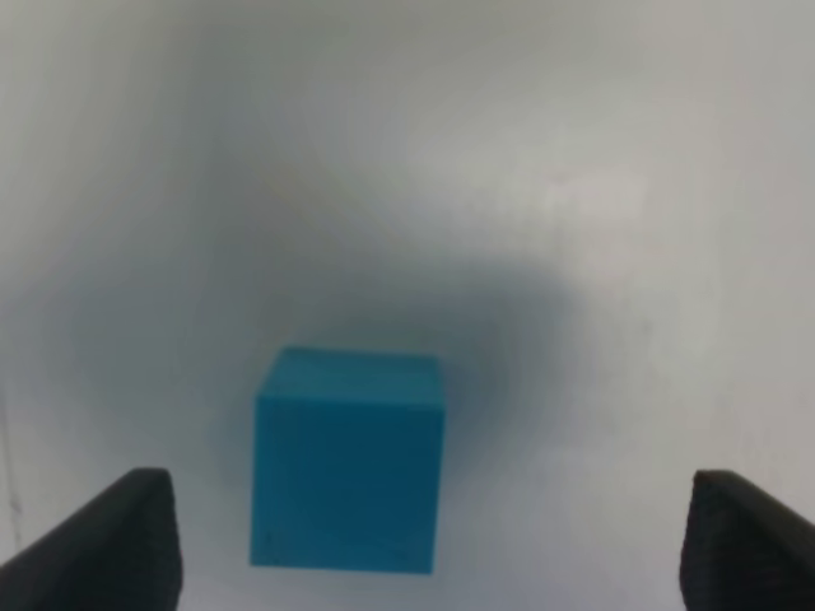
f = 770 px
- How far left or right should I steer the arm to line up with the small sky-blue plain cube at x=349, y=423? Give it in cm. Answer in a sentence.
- The side offset from the fingertips to the small sky-blue plain cube at x=349, y=423 works out to 1.7 cm to the left.
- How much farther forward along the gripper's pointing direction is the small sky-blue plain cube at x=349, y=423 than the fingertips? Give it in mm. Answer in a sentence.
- The axial distance from the jaws to the small sky-blue plain cube at x=349, y=423 is 40 mm.
